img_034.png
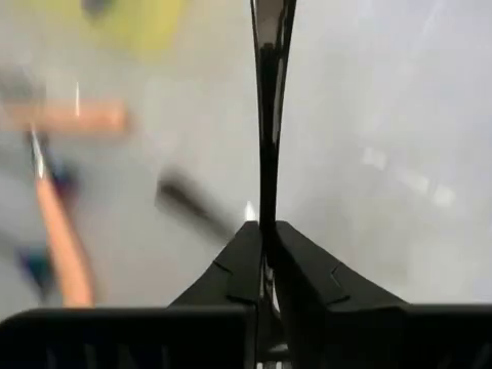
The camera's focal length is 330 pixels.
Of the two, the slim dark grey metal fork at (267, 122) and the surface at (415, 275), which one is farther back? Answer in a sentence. For the slim dark grey metal fork at (267, 122) versus the surface at (415, 275), the deeper object is the surface at (415, 275).
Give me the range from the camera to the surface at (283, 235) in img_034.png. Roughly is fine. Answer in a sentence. The surface at (283, 235) in img_034.png lies at roughly 10 centimeters from the camera.
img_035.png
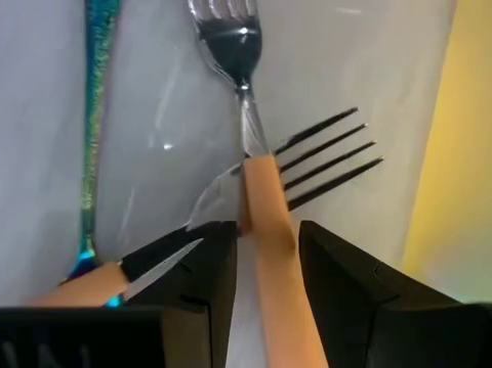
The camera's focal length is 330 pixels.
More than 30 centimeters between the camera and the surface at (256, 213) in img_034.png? nope
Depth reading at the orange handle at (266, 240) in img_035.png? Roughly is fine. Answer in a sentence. The distance from the camera to the orange handle at (266, 240) in img_035.png comes out to 11 centimeters.
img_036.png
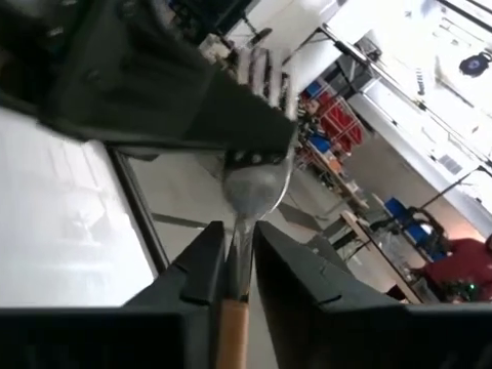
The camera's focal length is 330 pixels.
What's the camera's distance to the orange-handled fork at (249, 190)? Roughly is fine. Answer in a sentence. The distance between the lens and the orange-handled fork at (249, 190) is 11 centimeters.
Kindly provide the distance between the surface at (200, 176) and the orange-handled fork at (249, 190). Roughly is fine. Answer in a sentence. The distance from the surface at (200, 176) to the orange-handled fork at (249, 190) is 318 centimeters.
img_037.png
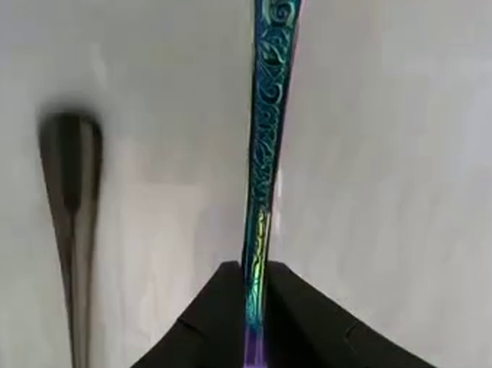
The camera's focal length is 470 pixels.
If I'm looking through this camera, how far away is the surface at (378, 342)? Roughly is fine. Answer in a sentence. From the lens, the surface at (378, 342) is about 7 centimeters away.
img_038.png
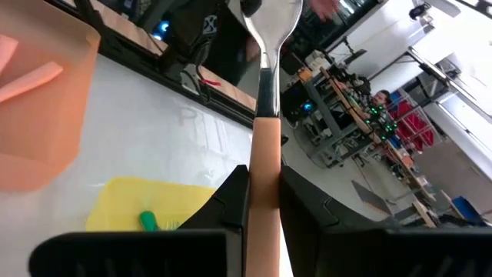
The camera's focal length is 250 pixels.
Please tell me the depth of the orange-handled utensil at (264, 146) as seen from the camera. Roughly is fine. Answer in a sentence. The camera sees the orange-handled utensil at (264, 146) at a depth of 10 centimeters.
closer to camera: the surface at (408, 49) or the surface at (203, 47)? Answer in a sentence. Of the surface at (203, 47) and the surface at (408, 49), the one nearer the lens is the surface at (203, 47).
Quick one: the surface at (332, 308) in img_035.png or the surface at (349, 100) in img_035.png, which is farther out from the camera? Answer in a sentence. Measured from the camera, the farther of the surface at (349, 100) in img_035.png and the surface at (332, 308) in img_035.png is the surface at (349, 100) in img_035.png.
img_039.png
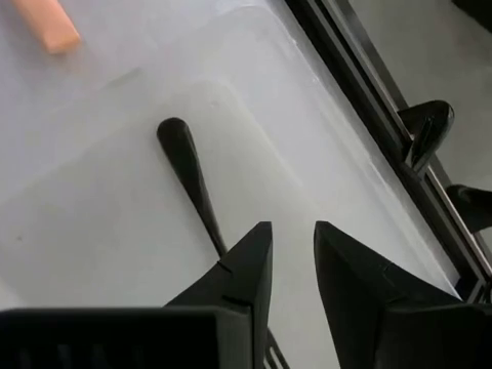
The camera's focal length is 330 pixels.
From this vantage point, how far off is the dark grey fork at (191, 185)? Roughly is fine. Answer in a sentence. From the lens, the dark grey fork at (191, 185) is about 21 centimeters away.
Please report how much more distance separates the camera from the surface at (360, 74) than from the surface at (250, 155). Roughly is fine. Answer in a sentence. The extra depth of the surface at (360, 74) over the surface at (250, 155) is 4 centimeters.
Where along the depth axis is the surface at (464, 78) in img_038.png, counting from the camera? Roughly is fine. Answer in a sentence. The surface at (464, 78) in img_038.png lies at roughly 466 centimeters from the camera.
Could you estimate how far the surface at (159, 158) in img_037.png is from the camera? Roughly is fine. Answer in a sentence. The z-distance from the camera to the surface at (159, 158) in img_037.png is 15 centimeters.
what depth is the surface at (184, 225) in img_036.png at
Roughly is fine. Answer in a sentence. The camera sees the surface at (184, 225) in img_036.png at a depth of 241 centimeters.
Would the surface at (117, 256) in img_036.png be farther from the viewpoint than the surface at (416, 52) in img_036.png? nope
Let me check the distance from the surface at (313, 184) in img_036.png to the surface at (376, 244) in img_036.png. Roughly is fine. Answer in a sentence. As the crow flies, the surface at (313, 184) in img_036.png to the surface at (376, 244) in img_036.png is 338 centimeters.
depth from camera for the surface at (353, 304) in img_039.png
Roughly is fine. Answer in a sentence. From the lens, the surface at (353, 304) in img_039.png is about 7 centimeters away.
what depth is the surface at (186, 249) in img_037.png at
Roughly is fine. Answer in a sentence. The surface at (186, 249) in img_037.png lies at roughly 16 centimeters from the camera.
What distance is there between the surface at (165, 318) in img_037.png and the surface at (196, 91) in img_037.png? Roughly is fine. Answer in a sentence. Measured point to point, the surface at (165, 318) in img_037.png and the surface at (196, 91) in img_037.png are 8 centimeters apart.
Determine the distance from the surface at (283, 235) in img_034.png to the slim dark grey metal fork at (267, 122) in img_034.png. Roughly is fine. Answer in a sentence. A string stretched from the surface at (283, 235) in img_034.png to the slim dark grey metal fork at (267, 122) in img_034.png would measure 3 centimeters.
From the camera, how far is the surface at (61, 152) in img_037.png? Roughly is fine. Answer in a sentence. The estimated depth of the surface at (61, 152) in img_037.png from the camera is 14 centimeters.
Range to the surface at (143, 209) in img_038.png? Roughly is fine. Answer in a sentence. Along the camera's viewing axis, the surface at (143, 209) in img_038.png is 32 centimeters out.
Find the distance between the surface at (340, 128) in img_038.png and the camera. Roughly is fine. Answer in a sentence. The distance from the camera to the surface at (340, 128) in img_038.png comes out to 340 centimeters.
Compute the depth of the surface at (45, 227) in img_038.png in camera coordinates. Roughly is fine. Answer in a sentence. Along the camera's viewing axis, the surface at (45, 227) in img_038.png is 24 centimeters out.
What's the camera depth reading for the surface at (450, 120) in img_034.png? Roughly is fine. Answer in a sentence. Relative to the camera, the surface at (450, 120) in img_034.png sits at a depth of 19 centimeters.
